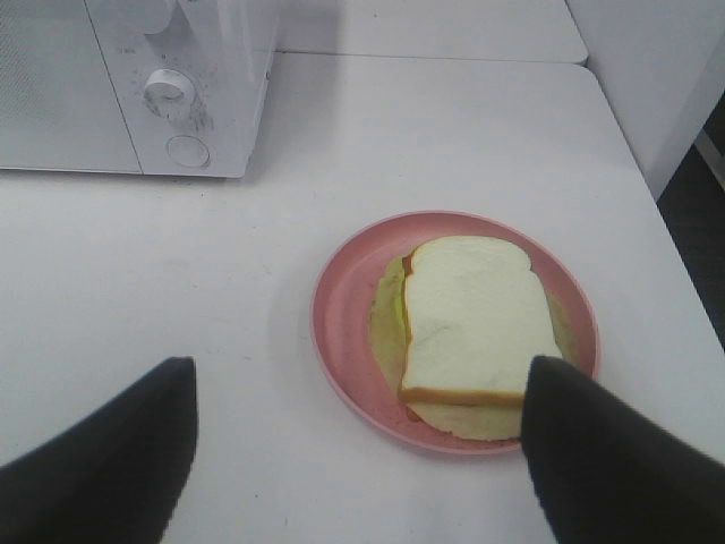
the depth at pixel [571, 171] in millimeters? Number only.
573
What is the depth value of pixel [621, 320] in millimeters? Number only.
457
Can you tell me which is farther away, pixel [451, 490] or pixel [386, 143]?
pixel [386, 143]
